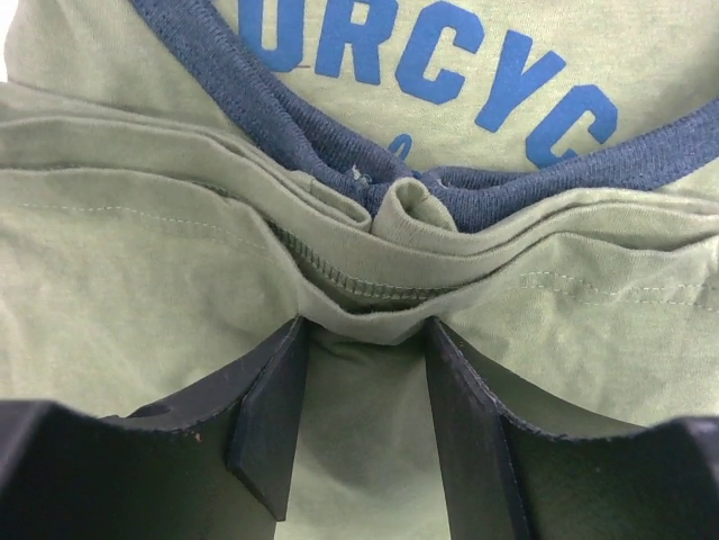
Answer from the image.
I need the actual distance from the spot at pixel (161, 321) to the spot at pixel (338, 282), not the on-screen one. (in m) A rough figure will do. Number only.
=> 0.06
For the log: distance between the spot at pixel (460, 369) and the spot at pixel (87, 273) (m)? A rough figure will do. Number only.
=> 0.12
Between the spot at pixel (424, 505) and the spot at pixel (491, 56), what's the distance (m)? A rough figure will do. Number only.
=> 0.14
Tell me if the spot at pixel (161, 321) is nearer to the camera than 0.083 m. Write 1 for yes and 0 for no.
=> 0
For this image, determine the depth of the spot at pixel (491, 56). (in m) A rough figure will do. Number only.
=> 0.12
Which one is closer up, the spot at pixel (460, 369) or the spot at pixel (87, 273)?
=> spot at pixel (460, 369)
please estimate depth for the spot at pixel (338, 282)
(in m) A rough figure will do. Number only.
=> 0.13
